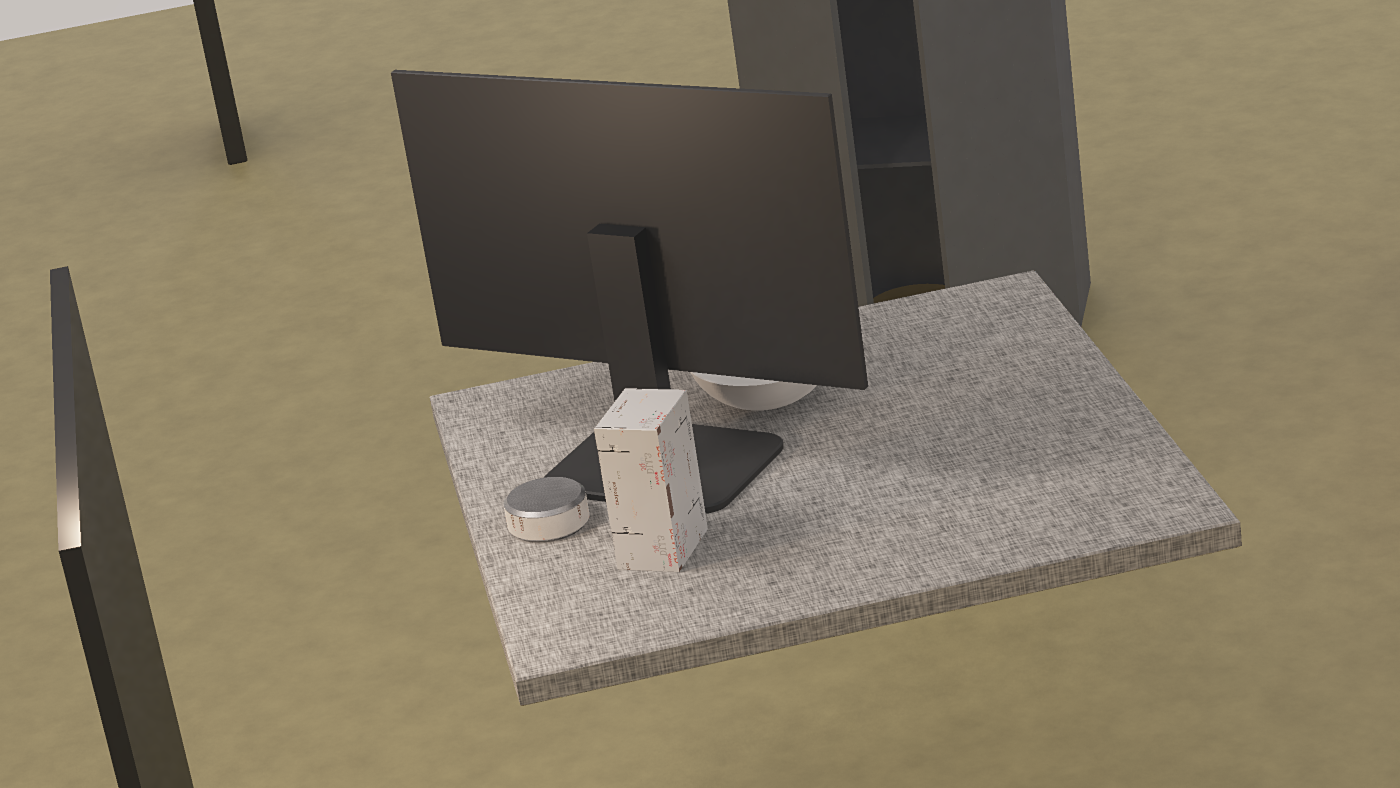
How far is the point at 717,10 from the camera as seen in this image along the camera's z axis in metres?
7.002

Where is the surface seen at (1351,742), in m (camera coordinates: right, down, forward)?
(0.829, 0.444, 3.996)

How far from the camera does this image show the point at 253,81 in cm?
699.5

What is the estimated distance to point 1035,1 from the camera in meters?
4.927

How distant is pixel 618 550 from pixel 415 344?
249.5cm

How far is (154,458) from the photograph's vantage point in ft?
17.270

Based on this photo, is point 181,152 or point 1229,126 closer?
point 1229,126

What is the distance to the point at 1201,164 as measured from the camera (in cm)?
580.4

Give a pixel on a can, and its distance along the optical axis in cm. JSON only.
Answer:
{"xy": [546, 509], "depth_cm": 317.4}

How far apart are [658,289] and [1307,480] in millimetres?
1742

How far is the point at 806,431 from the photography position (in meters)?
3.334

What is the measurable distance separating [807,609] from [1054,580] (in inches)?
9.50

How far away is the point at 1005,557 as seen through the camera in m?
3.027

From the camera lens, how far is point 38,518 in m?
5.115

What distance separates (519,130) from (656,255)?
0.189 meters

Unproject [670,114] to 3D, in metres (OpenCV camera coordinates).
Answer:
(-0.029, -0.275, 3.092)

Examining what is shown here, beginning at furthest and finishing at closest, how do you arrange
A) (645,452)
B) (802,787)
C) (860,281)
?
(860,281), (802,787), (645,452)

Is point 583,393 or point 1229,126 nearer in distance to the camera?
point 583,393
